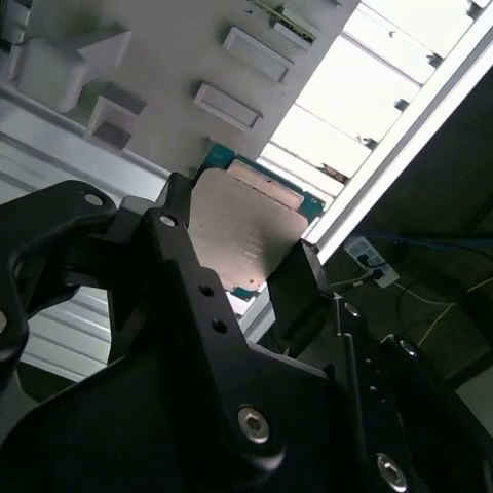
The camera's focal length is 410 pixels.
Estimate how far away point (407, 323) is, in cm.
153.2
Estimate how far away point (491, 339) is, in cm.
132.0
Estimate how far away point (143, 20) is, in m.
0.315
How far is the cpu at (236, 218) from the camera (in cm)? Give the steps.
Real span ~ 4.4 cm
Edges: (193, 184), (284, 257)
Span in pixels = sqrt((284 - 193)**2 + (257 - 184)**2) = 117 px
Depth = focal length * real span / span in pixels = 410 * 4.4 / 117 = 15.4 cm
